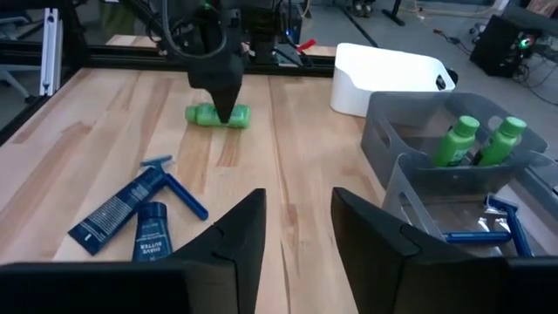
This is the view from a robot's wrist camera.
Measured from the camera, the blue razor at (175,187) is 34 centimetres away.
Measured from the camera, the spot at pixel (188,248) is 6 centimetres away.
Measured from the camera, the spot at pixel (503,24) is 279 centimetres away.
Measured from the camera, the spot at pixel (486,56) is 296 centimetres away.
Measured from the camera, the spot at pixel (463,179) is 35 centimetres away.
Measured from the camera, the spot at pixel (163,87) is 53 centimetres away.
